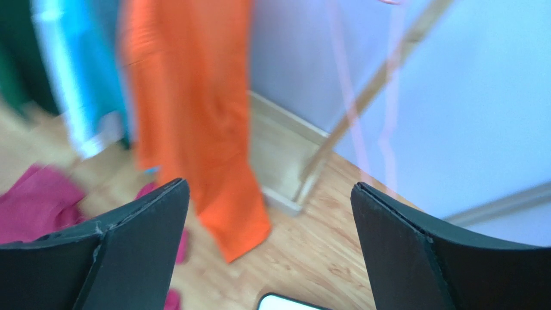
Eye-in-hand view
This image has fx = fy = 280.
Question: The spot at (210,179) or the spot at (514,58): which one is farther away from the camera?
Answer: the spot at (210,179)

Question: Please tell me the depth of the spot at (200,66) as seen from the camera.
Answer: 0.374 m

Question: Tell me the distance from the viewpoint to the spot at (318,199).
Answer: 0.696 m

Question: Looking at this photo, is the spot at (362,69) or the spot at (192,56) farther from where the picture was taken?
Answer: the spot at (362,69)

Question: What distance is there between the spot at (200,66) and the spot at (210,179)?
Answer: 0.263 m

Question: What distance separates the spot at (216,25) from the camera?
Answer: 0.397 m

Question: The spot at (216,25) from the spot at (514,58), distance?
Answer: 0.445 m

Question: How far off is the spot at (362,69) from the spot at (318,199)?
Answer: 0.323 m

